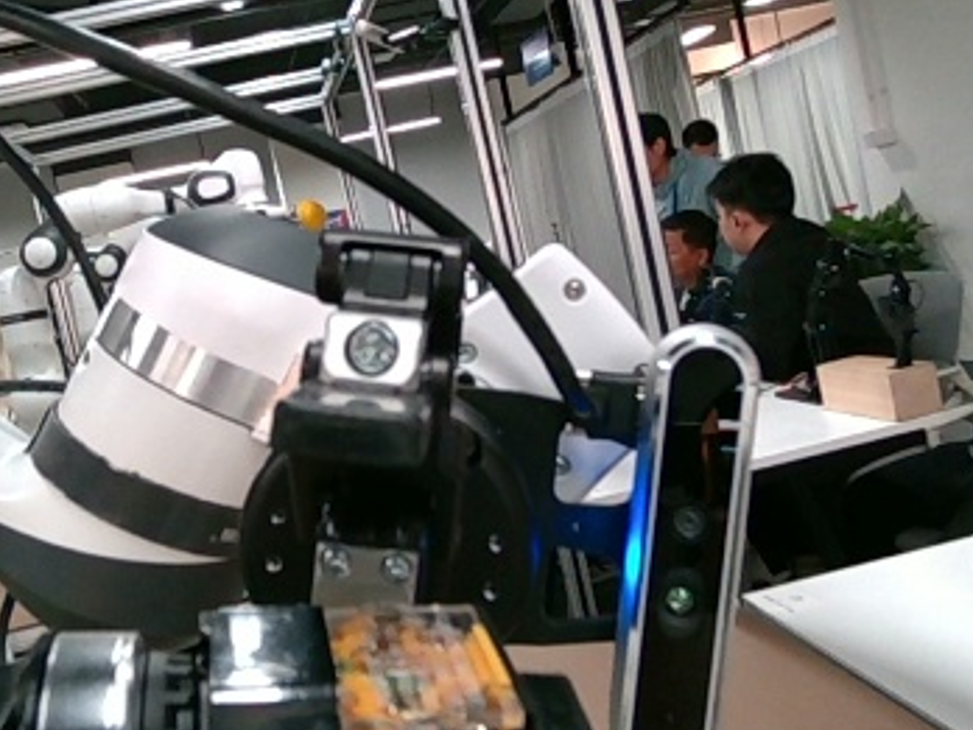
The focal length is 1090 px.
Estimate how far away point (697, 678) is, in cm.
23.2
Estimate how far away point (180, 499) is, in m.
0.33
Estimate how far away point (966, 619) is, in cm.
107.3
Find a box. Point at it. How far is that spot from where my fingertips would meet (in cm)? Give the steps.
Where the fingertips would meet: pixel (290, 720), depth ≈ 16.4 cm
Box: pixel (862, 384), depth ≈ 207.5 cm
Forward = object depth − fingertip depth = 207.5 − 16.4 = 191.1 cm
Right of the fingertips ≈ 97.3 cm
Down from the fingertips ≈ 5.2 cm
Distance = √(forward² + right² + down²) = √(191.1² + 97.3² + 5.2²) = 214.5 cm
